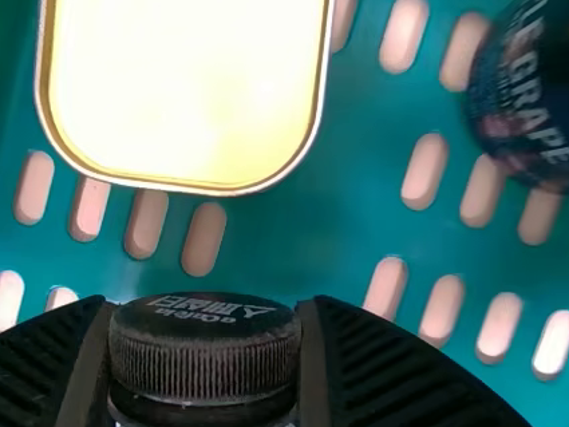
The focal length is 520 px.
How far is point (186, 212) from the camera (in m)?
0.157
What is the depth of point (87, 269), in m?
0.159
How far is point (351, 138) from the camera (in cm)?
15.2
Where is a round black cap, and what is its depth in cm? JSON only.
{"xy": [202, 360], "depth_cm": 9.7}
